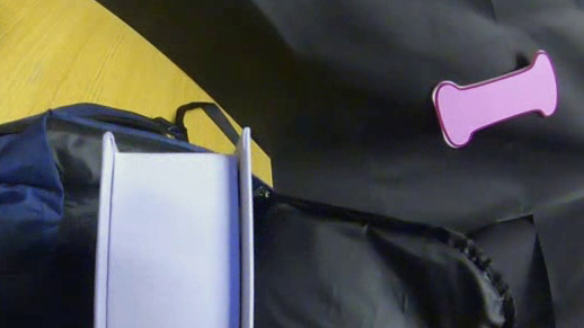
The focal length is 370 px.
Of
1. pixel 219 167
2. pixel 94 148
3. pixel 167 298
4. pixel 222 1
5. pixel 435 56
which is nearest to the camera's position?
pixel 167 298

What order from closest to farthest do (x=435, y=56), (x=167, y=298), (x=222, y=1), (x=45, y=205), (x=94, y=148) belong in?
(x=167, y=298) → (x=45, y=205) → (x=94, y=148) → (x=222, y=1) → (x=435, y=56)

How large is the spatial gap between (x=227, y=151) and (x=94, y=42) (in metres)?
0.287

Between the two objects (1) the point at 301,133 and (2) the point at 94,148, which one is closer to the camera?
(2) the point at 94,148

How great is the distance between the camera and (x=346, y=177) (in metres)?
0.765

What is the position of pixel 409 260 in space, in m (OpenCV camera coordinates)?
(0.088, 0.071, 0.240)

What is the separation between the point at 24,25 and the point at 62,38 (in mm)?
52

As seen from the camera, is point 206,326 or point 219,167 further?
point 219,167

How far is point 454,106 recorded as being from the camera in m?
0.584

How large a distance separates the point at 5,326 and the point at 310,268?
202 millimetres

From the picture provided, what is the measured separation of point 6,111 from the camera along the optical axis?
227mm

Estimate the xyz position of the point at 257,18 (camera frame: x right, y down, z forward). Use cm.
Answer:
(-3.1, -23.7, 47.8)

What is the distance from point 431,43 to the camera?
522 mm

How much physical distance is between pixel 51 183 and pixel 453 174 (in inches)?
30.11

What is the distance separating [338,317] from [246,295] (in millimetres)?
160

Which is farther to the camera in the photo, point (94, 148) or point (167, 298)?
point (94, 148)

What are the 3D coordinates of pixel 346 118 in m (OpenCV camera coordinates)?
(0.102, -0.094, 0.645)

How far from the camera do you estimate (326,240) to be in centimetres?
24.4

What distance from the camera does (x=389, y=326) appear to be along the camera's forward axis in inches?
8.87

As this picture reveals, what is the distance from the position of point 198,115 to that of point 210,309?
0.480 m

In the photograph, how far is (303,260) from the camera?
0.772 ft

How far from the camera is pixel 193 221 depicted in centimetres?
9.4

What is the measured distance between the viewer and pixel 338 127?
667 mm
